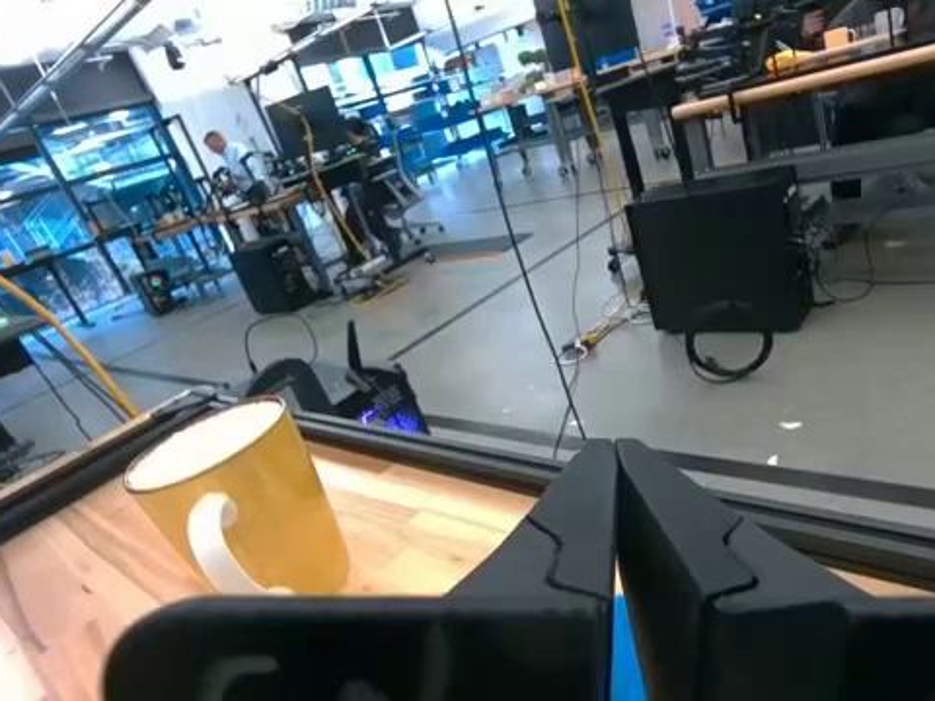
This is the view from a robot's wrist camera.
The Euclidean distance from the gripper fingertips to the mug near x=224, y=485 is 12.1 inches.
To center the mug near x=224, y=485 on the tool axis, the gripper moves 7.6 inches to the left and 5.2 inches down.
